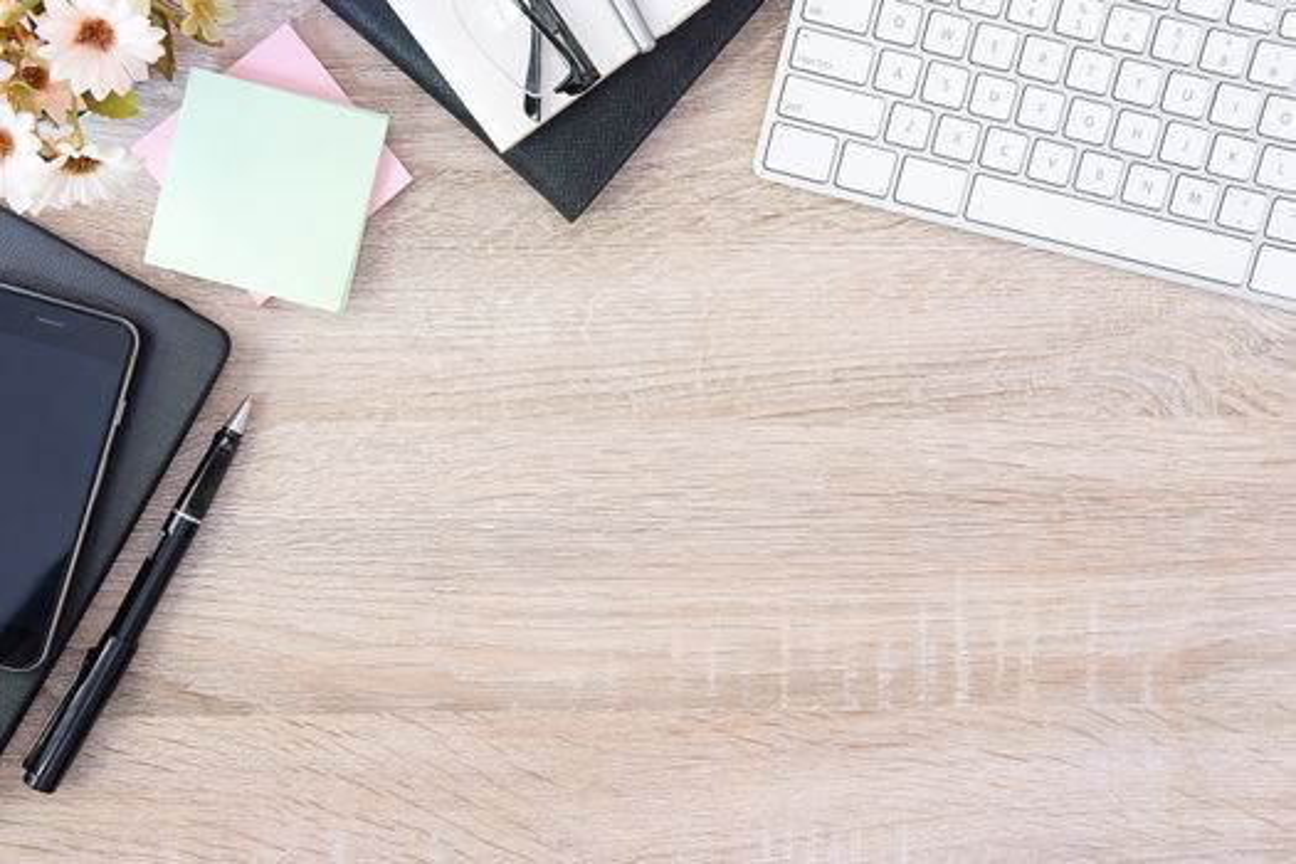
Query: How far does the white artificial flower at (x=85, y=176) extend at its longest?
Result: around 4.0 cm
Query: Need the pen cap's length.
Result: around 6.6 cm
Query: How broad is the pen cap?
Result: around 1.5 cm
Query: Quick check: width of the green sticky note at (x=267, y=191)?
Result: around 8.2 cm
